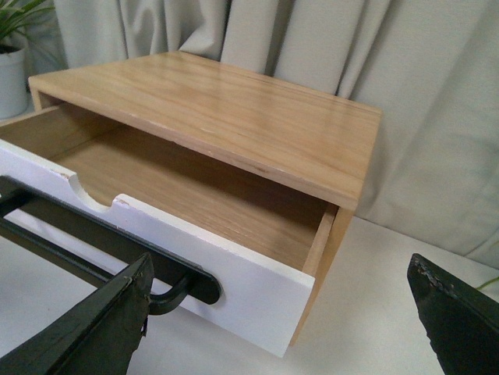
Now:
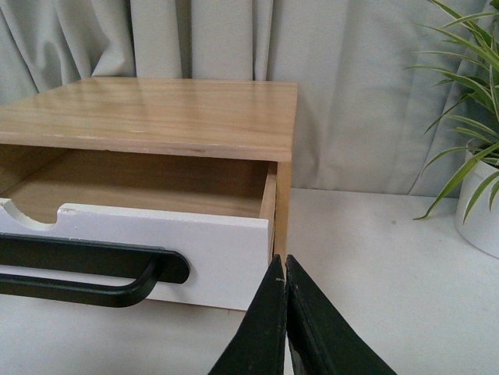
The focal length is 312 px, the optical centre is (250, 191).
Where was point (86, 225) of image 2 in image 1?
[135, 222]
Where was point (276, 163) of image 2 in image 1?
[338, 207]
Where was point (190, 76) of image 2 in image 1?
[272, 74]
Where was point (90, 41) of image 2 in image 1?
[187, 16]
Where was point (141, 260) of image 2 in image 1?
[177, 272]
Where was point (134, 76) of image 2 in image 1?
[218, 61]
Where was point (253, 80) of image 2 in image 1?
[335, 95]
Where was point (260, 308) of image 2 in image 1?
on the gripper
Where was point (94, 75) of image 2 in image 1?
[181, 50]
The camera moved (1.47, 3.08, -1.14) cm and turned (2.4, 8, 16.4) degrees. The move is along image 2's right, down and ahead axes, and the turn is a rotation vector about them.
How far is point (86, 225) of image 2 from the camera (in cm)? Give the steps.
Match in image 1: (135, 222)
Lens distortion: small
Corrected for the turn = (135, 222) rotated by (-2.4, -8, -16.4) degrees = (99, 277)
Parallax in y = 277 - 225 = 52 px
Pixels from centre = 277 - 191 = 86 px
Depth = (focal length * move down - pixels from centre * move ahead) / parallax = (312 * 3.08 - 86 * (-1.14)) / 52 = (960.96 - (-98.04)) / 52 = 1059 / 52 = 20.4 cm
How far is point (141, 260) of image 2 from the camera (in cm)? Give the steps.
Match in image 1: (177, 272)
Lens distortion: small
Corrected for the turn = (177, 272) rotated by (-2.4, -8, -16.4) degrees = (158, 314)
Parallax in y = 314 - 260 = 54 px
Pixels from centre = 314 - 191 = 123 px
Depth = (focal length * move down - pixels from centre * move ahead) / parallax = (312 * 3.08 - 123 * (-1.14)) / 54 = (960.96 - (-140.22)) / 54 = 1101.18 / 54 = 20.4 cm
